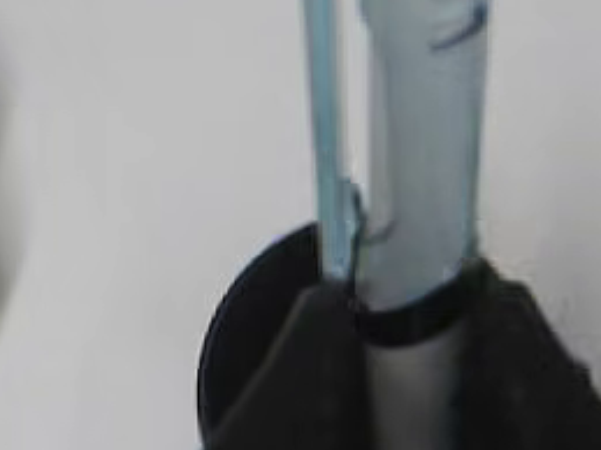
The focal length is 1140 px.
Prompt: What's nearer the camera in this picture, the spot at pixel (89,427) or the pen at pixel (421,184)?
Response: the pen at pixel (421,184)

Prompt: Checking: how far is the spot at pixel (435,249) from my camera right now? (Unit: centimetres)
Response: 10.8 cm

Prompt: how far away is the spot at pixel (534,240) from the camera in this shot
(Unit: centimetres)
Response: 38.2 cm

Prompt: As seen in the photo, which lies farther from the camera: the spot at pixel (114,325) or the spot at pixel (458,84)?
Response: the spot at pixel (114,325)

